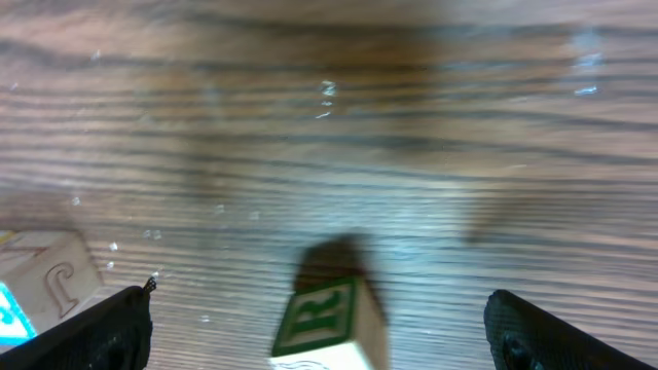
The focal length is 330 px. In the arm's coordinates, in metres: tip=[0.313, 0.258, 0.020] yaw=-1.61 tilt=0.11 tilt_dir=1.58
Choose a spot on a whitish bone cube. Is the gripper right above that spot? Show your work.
Whitish bone cube: at (332, 338)
Where the gripper would land: (334, 250)
Error right in the picture ≈ 0.003 m
Error up in the picture ≈ -0.013 m
Picture right, in the arm's axes = (cos(yaw), sin(yaw)) = (cos(-1.61), sin(-1.61)) = (-0.039, -0.999)
Picture up, in the arm's axes = (-sin(yaw), cos(yaw)) = (0.999, -0.039)
Move = error right × picture right + error up × picture up = 0.003 × (-0.039, -0.999) + (-0.013) × (0.999, -0.039) = (-0.013, -0.002) m
Target = tip + move = (0.313, 0.258) + (-0.013, -0.002) = (0.300, 0.256) m
Distance to move = √((-0.013)² + (-0.002)²) = 0.013 m
Lined up (within 0.02 m)? 0.013 < 0.02, so yes
